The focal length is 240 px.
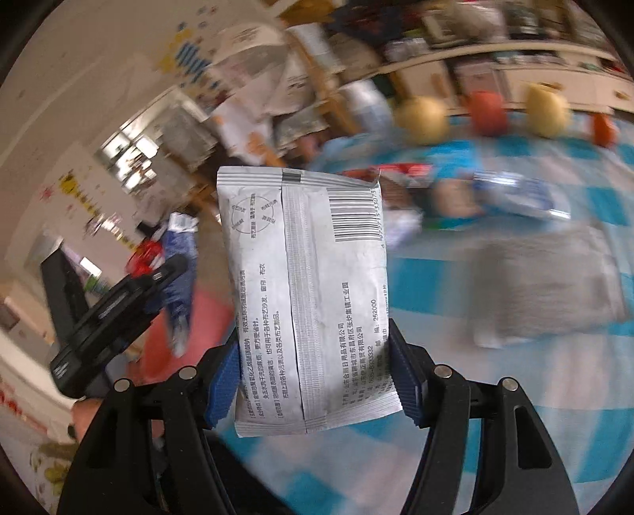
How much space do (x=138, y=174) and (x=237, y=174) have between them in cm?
435.1

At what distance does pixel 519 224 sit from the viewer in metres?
0.178

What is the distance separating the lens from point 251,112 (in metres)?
1.073

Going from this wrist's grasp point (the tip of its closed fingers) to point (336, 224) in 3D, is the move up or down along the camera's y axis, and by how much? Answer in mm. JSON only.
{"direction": "up", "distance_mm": 53}

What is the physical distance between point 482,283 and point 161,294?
0.896 ft

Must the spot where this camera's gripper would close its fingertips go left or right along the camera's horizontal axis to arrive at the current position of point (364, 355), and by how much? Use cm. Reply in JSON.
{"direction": "right", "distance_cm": 1.9}

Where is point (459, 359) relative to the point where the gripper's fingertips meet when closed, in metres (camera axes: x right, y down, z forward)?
(0.107, 0.038, 0.025)

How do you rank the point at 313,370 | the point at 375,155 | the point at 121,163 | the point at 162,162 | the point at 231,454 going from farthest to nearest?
the point at 121,163
the point at 162,162
the point at 375,155
the point at 231,454
the point at 313,370

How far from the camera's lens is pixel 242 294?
0.099 metres

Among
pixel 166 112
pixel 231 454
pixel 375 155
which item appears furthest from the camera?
pixel 166 112

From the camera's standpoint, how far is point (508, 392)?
5.3 cm

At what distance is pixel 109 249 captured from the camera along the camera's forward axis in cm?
227.6

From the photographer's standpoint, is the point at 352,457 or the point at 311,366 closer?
the point at 311,366

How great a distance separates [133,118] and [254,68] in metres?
3.551

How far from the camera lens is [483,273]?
7.11 inches

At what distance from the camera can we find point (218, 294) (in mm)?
1446

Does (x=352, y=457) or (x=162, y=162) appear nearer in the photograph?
(x=352, y=457)

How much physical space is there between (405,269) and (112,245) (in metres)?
3.462

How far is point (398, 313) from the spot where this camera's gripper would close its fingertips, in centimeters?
10.9

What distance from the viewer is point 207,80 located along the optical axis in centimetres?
170.4

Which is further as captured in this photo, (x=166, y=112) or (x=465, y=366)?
(x=166, y=112)

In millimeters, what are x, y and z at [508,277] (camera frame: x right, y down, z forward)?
(160, 13, 160)

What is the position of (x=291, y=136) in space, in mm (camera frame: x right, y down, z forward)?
(-176, -785, 1380)

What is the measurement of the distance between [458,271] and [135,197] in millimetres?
3608

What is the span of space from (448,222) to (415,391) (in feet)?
0.626

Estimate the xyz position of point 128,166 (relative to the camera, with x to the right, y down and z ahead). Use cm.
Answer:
(-313.0, -157.5, 287.3)

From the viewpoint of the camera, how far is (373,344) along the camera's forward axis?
0.339ft
